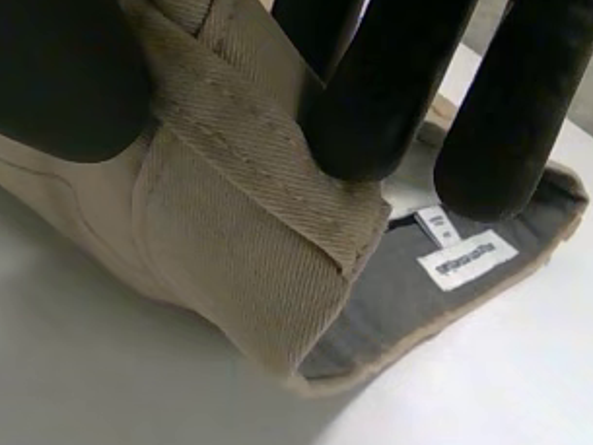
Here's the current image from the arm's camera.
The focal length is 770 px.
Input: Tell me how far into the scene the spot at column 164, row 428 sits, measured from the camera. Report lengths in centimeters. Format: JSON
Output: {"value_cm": 18.2}
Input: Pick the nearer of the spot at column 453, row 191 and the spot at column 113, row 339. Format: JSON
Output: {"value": "spot at column 453, row 191"}
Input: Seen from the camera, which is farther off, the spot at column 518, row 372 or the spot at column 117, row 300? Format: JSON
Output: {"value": "spot at column 518, row 372"}
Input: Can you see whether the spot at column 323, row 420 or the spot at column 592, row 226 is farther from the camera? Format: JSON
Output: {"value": "spot at column 592, row 226"}
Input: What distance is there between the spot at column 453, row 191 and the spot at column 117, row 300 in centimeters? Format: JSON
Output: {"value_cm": 10.7}
